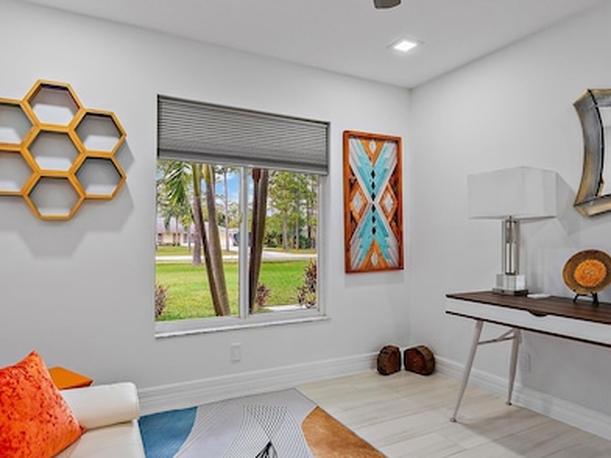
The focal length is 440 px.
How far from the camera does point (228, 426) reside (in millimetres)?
2682

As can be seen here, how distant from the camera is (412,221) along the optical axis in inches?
159

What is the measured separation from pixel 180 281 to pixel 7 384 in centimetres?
176

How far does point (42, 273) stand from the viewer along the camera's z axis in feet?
8.68

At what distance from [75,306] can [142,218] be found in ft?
2.22

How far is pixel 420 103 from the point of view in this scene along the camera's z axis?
4.00 metres

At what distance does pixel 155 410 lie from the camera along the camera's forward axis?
2909mm

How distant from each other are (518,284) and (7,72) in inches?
133

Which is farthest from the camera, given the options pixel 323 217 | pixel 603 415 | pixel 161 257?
pixel 323 217

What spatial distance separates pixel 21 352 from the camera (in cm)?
258

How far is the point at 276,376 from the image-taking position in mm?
3363

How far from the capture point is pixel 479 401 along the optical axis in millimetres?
3111

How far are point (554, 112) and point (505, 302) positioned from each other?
4.32 ft

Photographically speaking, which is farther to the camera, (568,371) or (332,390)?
(332,390)

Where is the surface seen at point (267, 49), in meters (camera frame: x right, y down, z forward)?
(-0.28, -1.32, 3.26)

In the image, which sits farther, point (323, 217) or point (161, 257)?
point (323, 217)

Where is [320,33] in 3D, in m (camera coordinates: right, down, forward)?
(0.10, -1.33, 3.02)

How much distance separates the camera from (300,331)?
3.50 m

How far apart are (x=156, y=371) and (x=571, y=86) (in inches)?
128

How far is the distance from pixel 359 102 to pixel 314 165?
2.40ft

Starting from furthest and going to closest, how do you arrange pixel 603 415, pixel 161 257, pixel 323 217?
pixel 323 217
pixel 161 257
pixel 603 415

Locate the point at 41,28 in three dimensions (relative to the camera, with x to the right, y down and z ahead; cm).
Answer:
(-159, -121, 266)
